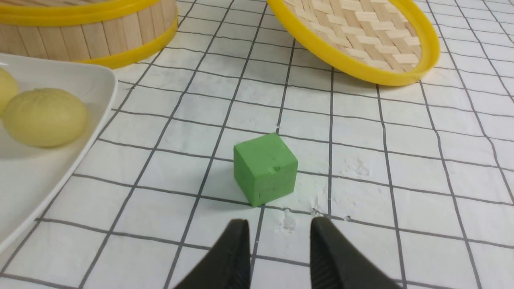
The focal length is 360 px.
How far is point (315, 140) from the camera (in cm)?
31.9
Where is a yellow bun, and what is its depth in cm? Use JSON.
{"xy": [45, 117], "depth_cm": 26.0}
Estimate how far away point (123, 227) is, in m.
0.25
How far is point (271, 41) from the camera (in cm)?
43.9
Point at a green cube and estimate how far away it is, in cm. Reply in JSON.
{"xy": [265, 168], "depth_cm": 24.6}
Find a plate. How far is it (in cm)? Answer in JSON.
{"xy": [96, 80], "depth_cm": 32.9}
